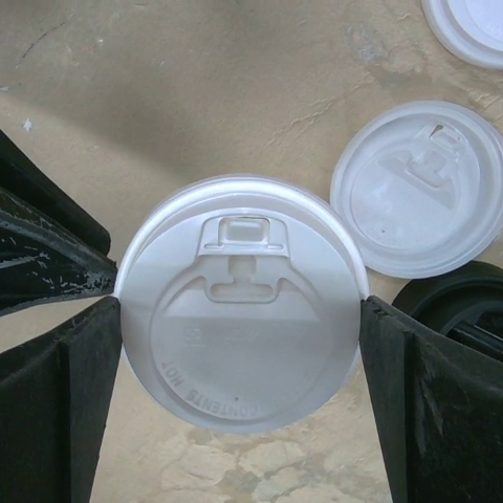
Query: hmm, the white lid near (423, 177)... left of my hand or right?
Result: right
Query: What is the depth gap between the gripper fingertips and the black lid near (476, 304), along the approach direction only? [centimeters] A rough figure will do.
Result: around 4 centimeters
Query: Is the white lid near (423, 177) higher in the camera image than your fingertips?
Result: yep
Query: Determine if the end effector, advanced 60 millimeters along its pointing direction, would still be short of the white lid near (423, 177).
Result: yep
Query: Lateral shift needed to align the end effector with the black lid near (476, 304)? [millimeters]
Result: right by 117 millimeters
